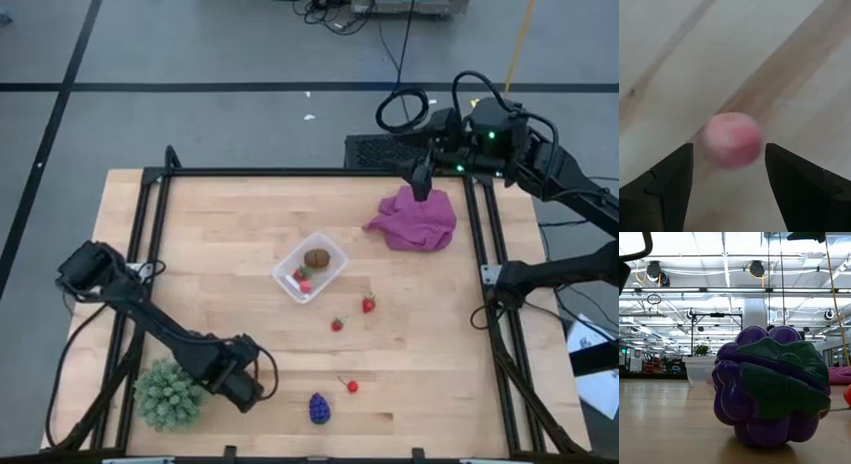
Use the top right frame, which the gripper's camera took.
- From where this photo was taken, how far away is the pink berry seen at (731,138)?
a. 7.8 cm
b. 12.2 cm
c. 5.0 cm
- b
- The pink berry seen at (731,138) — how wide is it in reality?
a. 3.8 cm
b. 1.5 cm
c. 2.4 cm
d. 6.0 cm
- a
